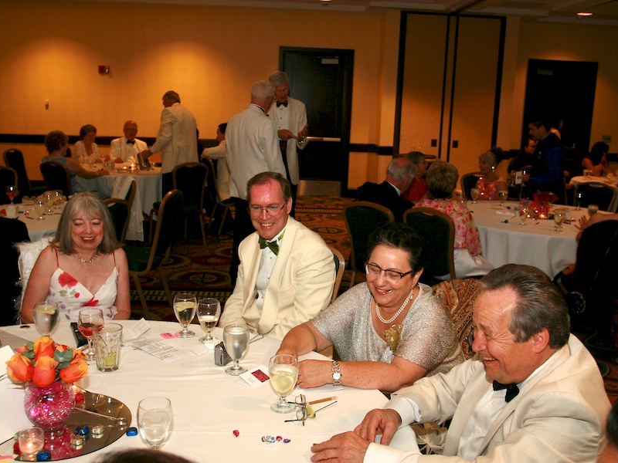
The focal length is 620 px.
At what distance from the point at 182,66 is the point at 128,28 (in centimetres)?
107

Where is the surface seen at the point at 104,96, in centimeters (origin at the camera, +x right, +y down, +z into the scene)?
(-351, -232, 1066)

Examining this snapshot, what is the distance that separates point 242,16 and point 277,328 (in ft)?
28.9

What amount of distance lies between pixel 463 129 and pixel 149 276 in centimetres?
664

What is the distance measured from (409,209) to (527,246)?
3.30ft

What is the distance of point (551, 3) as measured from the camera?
974 centimetres

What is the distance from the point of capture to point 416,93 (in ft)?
34.2

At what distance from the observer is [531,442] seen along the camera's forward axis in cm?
153

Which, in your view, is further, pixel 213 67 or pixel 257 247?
pixel 213 67

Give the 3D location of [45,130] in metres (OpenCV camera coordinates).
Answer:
(-4.55, -1.74, 10.73)

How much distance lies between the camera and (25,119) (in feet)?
35.0

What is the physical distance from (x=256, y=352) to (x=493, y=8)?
9.20 m

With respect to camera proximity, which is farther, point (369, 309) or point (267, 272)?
point (267, 272)

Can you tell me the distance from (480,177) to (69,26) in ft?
24.7

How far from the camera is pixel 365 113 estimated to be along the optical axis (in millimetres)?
10928

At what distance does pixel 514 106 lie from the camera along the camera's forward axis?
11049 mm

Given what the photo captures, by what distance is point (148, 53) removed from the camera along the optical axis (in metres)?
10.6

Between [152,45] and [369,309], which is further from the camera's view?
[152,45]

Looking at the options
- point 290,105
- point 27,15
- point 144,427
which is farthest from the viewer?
point 27,15

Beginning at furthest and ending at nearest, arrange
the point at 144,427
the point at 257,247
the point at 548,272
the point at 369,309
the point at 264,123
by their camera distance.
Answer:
1. the point at 264,123
2. the point at 548,272
3. the point at 257,247
4. the point at 369,309
5. the point at 144,427

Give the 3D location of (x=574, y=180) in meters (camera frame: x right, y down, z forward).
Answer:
(3.63, -0.69, 8.42)

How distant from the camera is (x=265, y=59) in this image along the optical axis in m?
10.7

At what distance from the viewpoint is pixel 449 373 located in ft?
6.83
